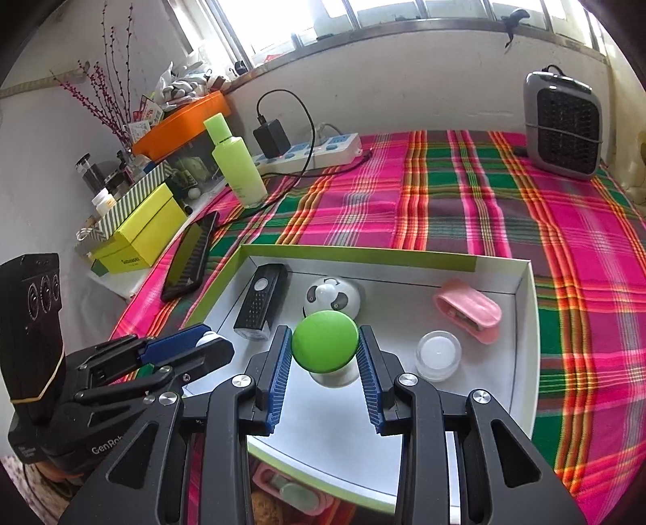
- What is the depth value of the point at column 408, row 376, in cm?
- 7.9 cm
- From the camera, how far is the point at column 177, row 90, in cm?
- 36.5 cm
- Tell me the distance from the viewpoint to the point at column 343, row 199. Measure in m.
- 0.280 m
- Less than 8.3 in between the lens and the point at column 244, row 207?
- no
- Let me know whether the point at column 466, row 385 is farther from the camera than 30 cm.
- no
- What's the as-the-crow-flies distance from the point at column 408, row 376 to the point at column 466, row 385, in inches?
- 2.8 in
